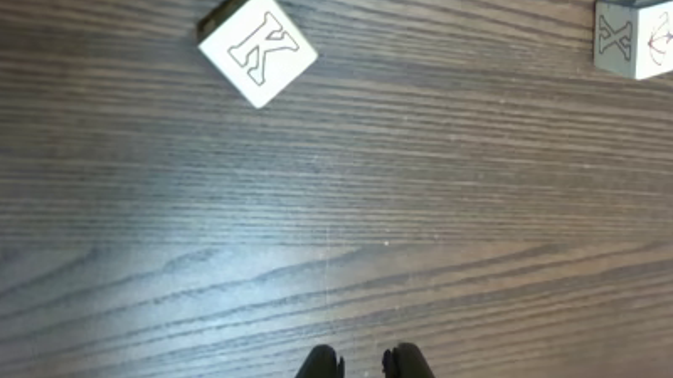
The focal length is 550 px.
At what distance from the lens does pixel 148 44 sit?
0.675ft

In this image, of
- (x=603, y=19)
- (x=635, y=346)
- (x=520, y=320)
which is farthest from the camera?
(x=635, y=346)

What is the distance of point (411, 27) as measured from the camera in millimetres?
226

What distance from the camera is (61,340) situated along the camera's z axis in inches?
9.86

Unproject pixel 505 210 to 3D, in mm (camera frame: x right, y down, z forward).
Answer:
(87, 11, 278)

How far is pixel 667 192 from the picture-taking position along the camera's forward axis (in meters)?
0.30

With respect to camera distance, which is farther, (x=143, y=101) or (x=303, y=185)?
(x=303, y=185)

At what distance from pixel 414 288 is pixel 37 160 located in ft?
0.60

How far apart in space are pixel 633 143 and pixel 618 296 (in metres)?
0.10

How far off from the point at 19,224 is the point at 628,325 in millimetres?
341

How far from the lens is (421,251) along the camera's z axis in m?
0.28

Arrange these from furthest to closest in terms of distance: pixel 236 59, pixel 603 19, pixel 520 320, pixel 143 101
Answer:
1. pixel 520 320
2. pixel 603 19
3. pixel 143 101
4. pixel 236 59

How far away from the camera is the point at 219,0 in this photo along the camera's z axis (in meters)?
0.20

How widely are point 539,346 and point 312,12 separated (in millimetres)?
241

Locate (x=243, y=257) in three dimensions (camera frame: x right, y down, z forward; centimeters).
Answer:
(-4.3, 3.2, 25.4)

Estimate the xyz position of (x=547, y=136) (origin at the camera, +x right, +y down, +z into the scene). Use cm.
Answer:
(10.4, -2.6, 26.5)

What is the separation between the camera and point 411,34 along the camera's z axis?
22.7 cm

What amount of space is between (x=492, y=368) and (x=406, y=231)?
0.12m

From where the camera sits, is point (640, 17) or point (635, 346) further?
point (635, 346)

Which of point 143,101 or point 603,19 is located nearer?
point 143,101

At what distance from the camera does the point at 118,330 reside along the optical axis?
0.836 ft

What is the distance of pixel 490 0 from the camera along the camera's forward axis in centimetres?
22.9
